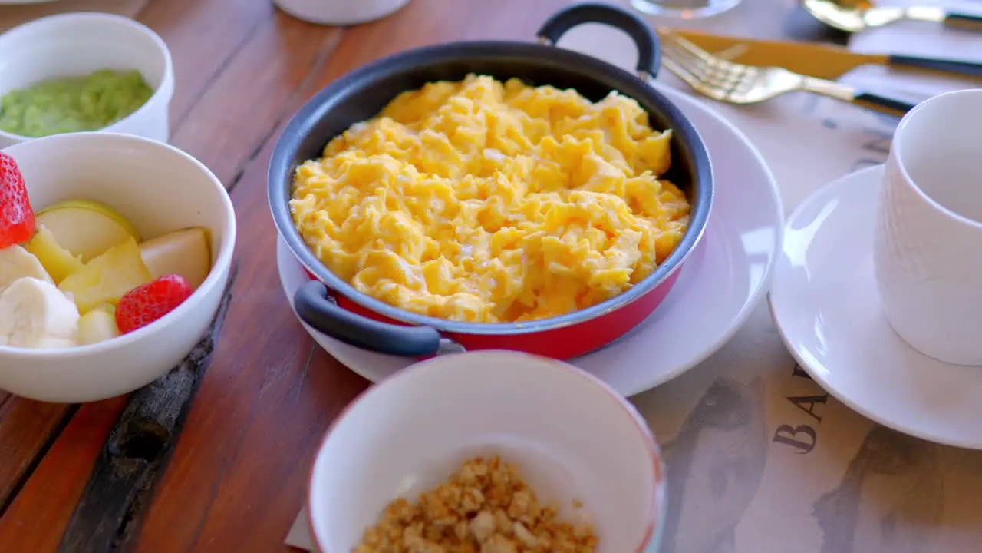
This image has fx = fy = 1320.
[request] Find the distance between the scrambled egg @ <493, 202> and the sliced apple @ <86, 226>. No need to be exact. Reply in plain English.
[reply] From the scrambled egg @ <493, 202> to the sliced apple @ <86, 226> it is 0.16 m.
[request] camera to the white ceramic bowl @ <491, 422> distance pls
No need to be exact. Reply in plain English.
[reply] The z-distance from the camera to the white ceramic bowl @ <491, 422> is 0.45 m.
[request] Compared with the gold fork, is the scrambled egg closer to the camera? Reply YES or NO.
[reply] YES
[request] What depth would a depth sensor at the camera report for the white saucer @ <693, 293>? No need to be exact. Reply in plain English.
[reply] The distance from the camera to the white saucer @ <693, 293> is 0.51 m.
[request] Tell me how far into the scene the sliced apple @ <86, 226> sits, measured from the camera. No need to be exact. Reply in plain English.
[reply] The sliced apple @ <86, 226> lies at roughly 0.51 m from the camera.
